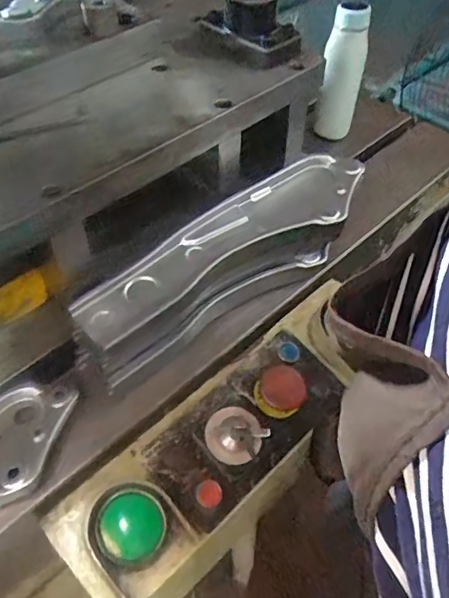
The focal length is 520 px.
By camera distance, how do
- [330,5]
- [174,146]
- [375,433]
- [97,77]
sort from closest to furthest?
[375,433]
[174,146]
[97,77]
[330,5]

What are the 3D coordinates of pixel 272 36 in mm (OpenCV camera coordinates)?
(62, -340, 679)

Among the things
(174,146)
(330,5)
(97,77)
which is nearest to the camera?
(174,146)

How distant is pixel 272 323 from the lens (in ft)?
2.39

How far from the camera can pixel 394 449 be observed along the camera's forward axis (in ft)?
0.82

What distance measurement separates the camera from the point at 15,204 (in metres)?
0.51

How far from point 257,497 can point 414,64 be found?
2053 mm

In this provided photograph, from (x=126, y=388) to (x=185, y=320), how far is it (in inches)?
4.40

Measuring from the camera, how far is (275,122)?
708mm

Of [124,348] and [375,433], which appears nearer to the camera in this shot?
[375,433]

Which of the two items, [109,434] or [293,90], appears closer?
[109,434]

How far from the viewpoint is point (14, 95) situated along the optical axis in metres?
0.60

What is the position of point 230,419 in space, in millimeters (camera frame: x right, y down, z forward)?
(7, 144, 626)

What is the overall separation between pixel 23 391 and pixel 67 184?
25.3 cm

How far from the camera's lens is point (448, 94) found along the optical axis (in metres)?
2.12

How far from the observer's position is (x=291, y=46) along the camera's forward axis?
2.284ft

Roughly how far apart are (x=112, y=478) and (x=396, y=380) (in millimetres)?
413

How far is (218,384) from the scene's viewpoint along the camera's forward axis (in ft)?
2.19

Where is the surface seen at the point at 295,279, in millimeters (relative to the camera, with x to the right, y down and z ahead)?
(101, -28, 744)

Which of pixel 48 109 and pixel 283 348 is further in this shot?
pixel 283 348

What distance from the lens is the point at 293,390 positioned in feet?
2.12

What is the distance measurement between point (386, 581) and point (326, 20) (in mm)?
2827
